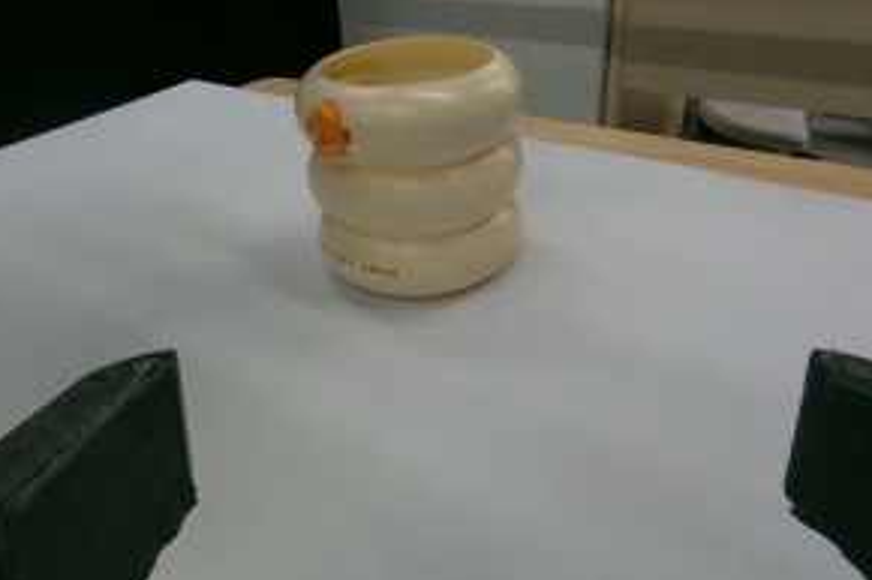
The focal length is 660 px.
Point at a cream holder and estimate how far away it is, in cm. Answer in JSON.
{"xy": [410, 100], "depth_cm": 25.7}
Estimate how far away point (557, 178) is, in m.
0.41
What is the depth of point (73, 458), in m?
0.07
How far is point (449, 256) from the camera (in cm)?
30.0
